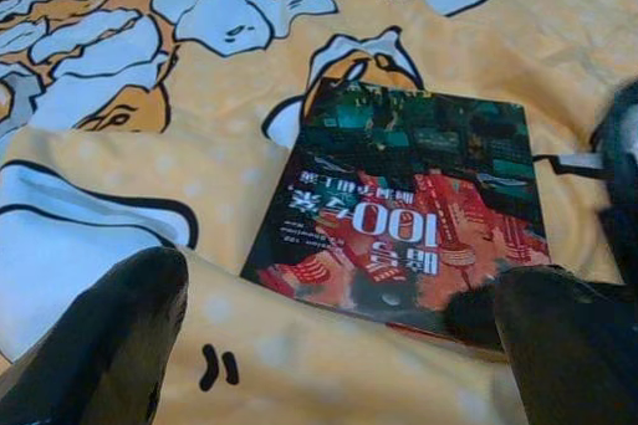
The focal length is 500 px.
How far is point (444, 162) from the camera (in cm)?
28.7
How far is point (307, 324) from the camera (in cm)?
18.9
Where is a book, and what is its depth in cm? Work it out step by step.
Pixel: (404, 201)
Edge pixels: (285, 168), (546, 241)
Span in the image = sqrt((546 - 285)^2 + (241 - 168)^2) = 271 px
Physical span ≈ 13.9 cm
Depth = focal length * physical span / span in the image = 500 * 13.9 / 271 = 25.6 cm
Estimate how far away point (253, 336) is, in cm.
18.7
